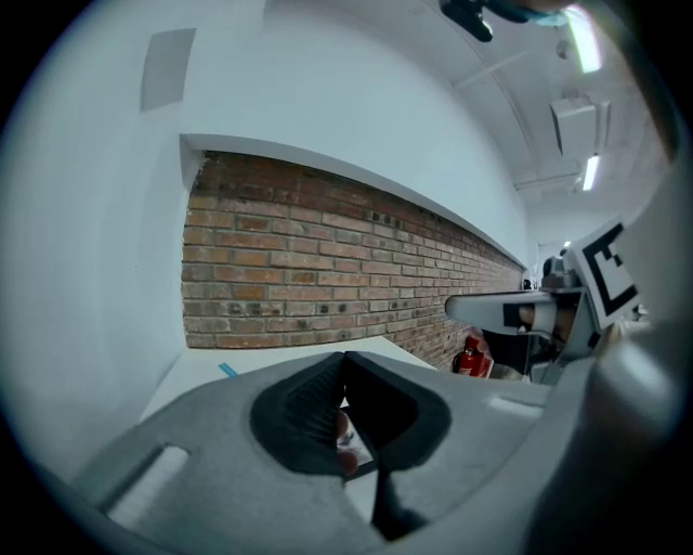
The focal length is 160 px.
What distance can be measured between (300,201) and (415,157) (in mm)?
549

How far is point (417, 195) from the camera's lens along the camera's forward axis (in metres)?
0.657

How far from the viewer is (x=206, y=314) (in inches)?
17.12

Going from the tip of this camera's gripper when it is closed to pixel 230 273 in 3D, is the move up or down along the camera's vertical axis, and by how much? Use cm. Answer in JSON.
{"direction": "up", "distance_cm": 5.4}

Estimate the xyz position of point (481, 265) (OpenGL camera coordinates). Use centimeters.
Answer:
(133.6, 8.6, -133.0)

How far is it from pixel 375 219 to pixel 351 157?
0.979ft

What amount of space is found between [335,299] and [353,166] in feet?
1.624

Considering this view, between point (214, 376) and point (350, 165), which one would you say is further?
point (350, 165)

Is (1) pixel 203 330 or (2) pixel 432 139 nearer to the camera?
(1) pixel 203 330

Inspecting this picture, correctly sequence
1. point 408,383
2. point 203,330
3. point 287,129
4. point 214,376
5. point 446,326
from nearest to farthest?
1. point 408,383
2. point 214,376
3. point 287,129
4. point 203,330
5. point 446,326

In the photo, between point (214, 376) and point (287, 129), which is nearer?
point (214, 376)

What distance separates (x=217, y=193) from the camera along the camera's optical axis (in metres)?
0.428

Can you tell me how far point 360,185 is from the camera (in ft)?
2.185

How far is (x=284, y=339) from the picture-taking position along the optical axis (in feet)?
1.830

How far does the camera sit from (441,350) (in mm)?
1054

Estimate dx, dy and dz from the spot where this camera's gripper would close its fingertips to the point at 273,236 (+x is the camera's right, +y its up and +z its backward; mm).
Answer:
(-254, 180, -417)

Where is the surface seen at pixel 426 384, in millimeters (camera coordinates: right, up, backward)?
(37, -50, -62)

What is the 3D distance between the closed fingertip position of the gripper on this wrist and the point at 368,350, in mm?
556

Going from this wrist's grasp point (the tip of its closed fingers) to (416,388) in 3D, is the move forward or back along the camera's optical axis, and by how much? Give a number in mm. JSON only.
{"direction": "back", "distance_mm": 49}

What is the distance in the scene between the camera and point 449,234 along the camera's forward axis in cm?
101.4

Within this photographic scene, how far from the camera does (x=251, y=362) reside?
430 mm

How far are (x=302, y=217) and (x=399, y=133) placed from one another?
56.2cm

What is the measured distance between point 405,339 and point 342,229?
0.682 m

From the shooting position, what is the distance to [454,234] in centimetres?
104.5

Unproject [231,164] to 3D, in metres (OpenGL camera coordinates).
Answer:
(-0.394, 0.379, -0.434)

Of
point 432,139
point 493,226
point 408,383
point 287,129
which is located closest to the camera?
point 408,383

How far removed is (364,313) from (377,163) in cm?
61.1
